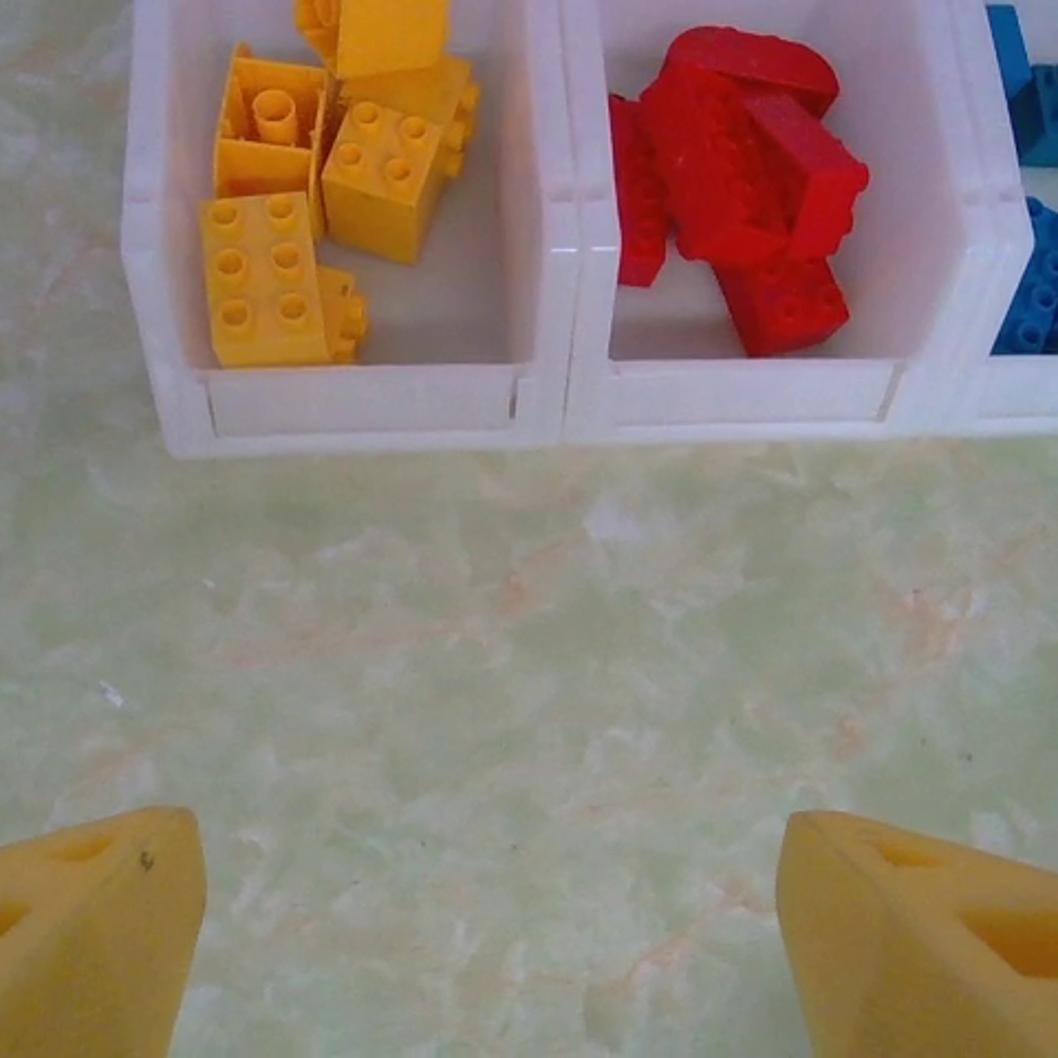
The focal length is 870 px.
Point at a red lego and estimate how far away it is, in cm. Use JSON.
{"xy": [635, 164], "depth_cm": 29.7}
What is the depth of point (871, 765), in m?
0.288
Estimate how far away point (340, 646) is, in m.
0.282
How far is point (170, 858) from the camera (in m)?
0.086
